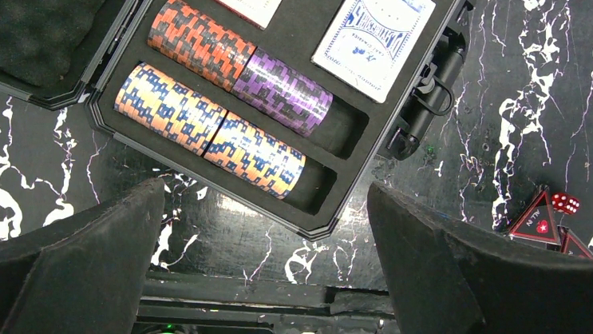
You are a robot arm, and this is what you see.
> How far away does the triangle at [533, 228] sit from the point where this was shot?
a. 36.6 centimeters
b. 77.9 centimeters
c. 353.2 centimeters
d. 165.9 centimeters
a.
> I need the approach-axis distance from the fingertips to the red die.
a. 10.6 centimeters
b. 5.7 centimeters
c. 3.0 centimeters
a.
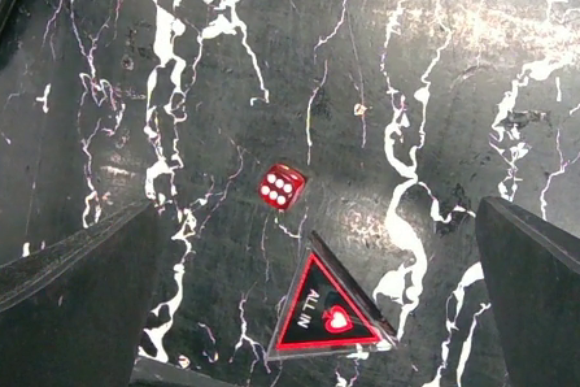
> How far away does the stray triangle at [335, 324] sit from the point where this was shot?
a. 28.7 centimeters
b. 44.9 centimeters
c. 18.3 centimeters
a.
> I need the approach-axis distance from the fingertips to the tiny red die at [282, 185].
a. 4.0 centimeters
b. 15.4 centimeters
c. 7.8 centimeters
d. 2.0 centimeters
c.
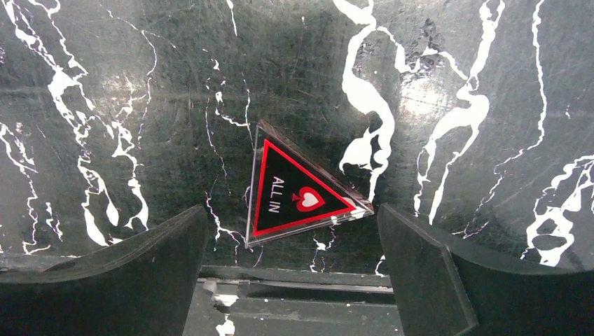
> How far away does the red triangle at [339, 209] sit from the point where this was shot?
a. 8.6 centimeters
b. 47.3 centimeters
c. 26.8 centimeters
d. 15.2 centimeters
d.
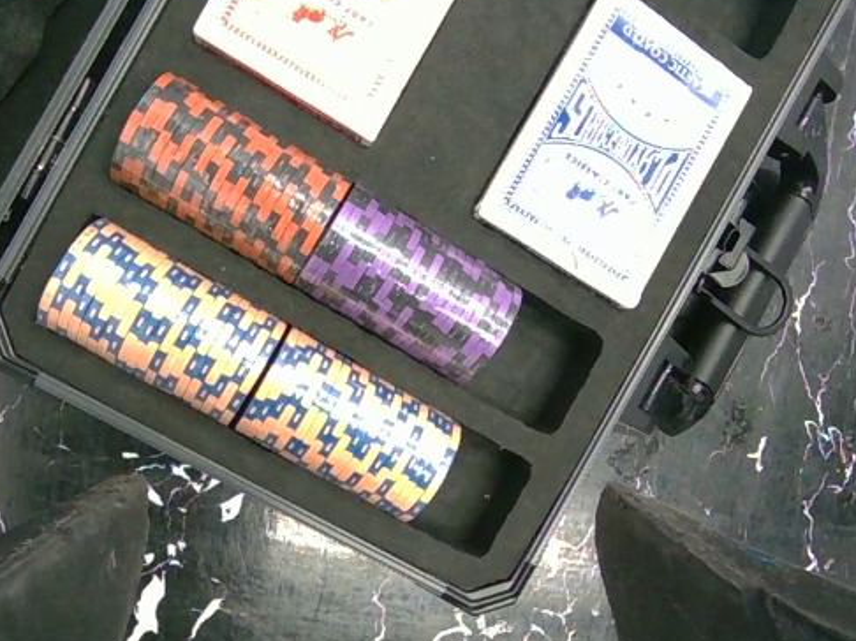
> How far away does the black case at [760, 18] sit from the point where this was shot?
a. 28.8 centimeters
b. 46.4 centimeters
a.
